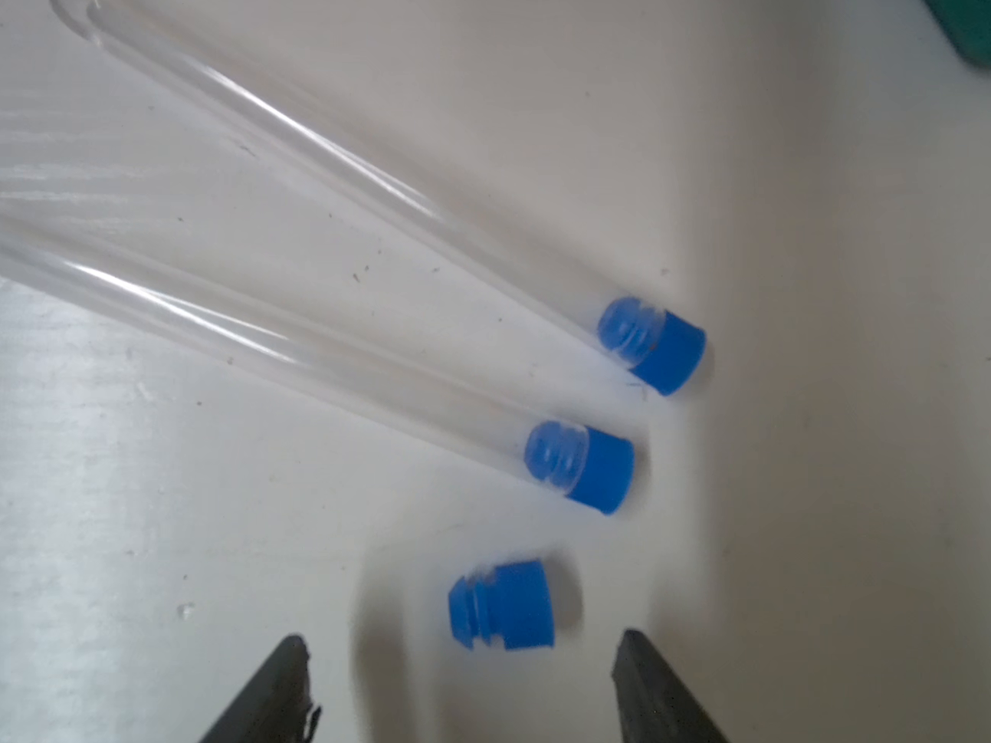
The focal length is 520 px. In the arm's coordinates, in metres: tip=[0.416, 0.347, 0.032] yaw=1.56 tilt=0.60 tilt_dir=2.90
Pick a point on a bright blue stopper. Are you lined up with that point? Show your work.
Bright blue stopper: at (657, 343)
Going straight down, the gripper lands at: (439, 623)
Error right in the picture ~ 0.046 m
Error up in the picture ~ 0.060 m
Picture right, in the arm's axes = (cos(yaw), sin(yaw)) = (cos(1.56), sin(1.56)) = (0.011, 1.000)
Picture up, in the arm's axes = (-sin(yaw), cos(yaw)) = (-1.000, 0.011)
Move = error right * picture right + error up * picture up = 0.046 * (0.011, 1.000) + 0.060 * (-1.000, 0.011) = (-0.059, 0.047) m
Goal = tip + move = (0.416, 0.347) + (-0.059, 0.047) = (0.357, 0.394) m
Length of the move = sqrt((-0.059)**2 + 0.047**2) = 0.075 m
Lined up (within 0.02 m)? 0.075 >= 0.02, so no
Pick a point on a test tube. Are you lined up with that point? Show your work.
Test tube: at (268, 110)
Going straight down, the gripper lands at: (439, 623)
Error right in the picture ~ -0.042 m
Error up in the picture ~ 0.112 m
Picture right, in the arm's axes = (cos(yaw), sin(yaw)) = (cos(1.56), sin(1.56)) = (0.011, 1.000)
Picture up, in the arm's axes = (-sin(yaw), cos(yaw)) = (-1.000, 0.011)
Move = error right * picture right + error up * picture up = -0.042 * (0.011, 1.000) + 0.112 * (-1.000, 0.011) = (-0.112, -0.041) m
Goal = tip + move = (0.416, 0.347) + (-0.112, -0.041) = (0.304, 0.306) m
Length of the move = sqrt((-0.112)**2 + (-0.041)**2) = 0.119 m
Lined up (within 0.02 m)? 0.119 >= 0.02, so no
